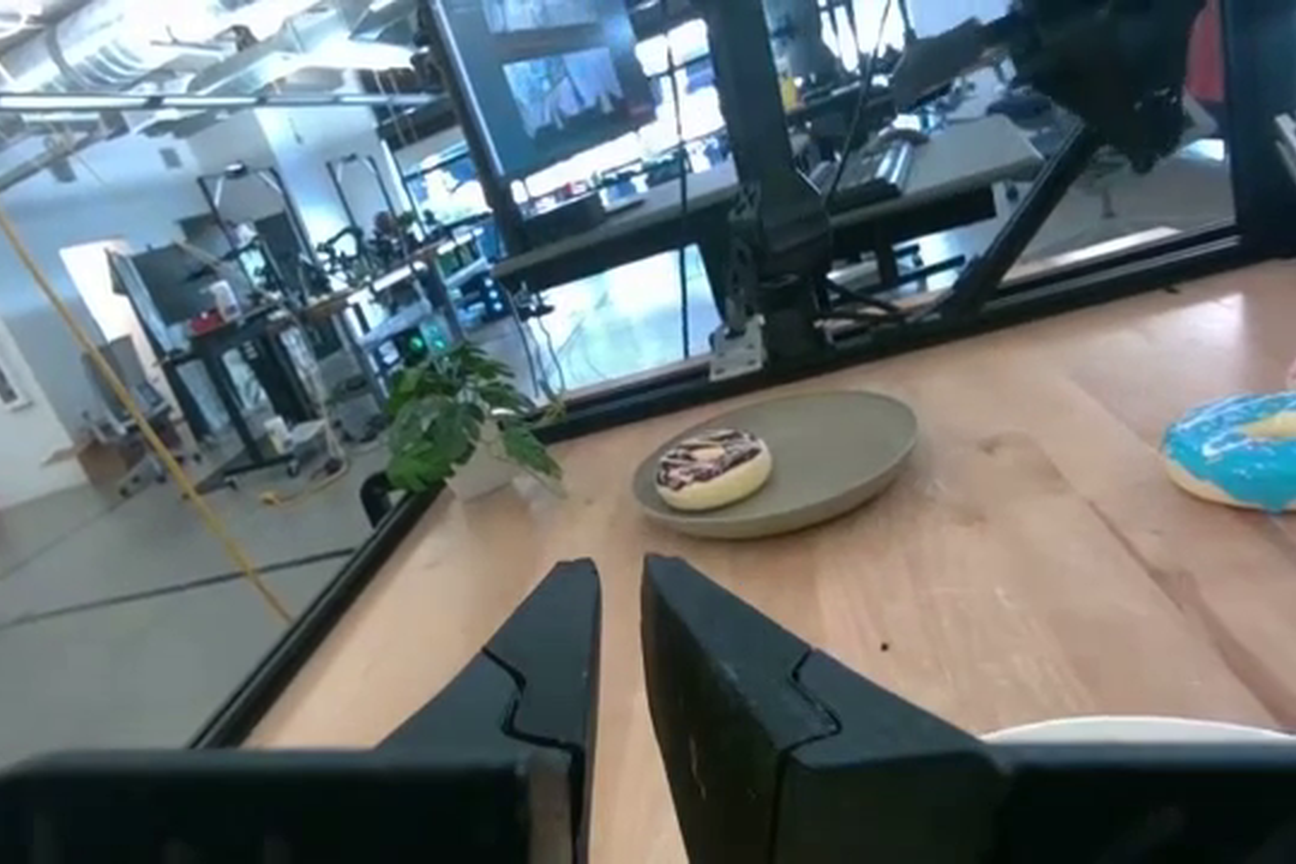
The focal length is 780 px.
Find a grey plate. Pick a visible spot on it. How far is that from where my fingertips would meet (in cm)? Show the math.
Where the fingertips would meet: pixel (611, 575), depth: about 11.0 cm
Grey plate: pixel (838, 435), depth: about 56.2 cm
Ahead = object depth - fingertip depth = 56.2 - 11.0 = 45.2 cm
Right of the fingertips: about 20.7 cm
Down from the fingertips: about -2.2 cm
Distance = sqrt(ahead^2 + right^2 + down^2) = sqrt(45.2^2 + 20.7^2 + (-2.2)^2) = 49.8 cm
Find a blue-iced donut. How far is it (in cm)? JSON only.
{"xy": [1234, 442], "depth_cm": 35.8}
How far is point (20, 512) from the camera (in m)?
5.06
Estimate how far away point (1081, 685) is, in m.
0.30
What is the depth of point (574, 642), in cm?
7.7
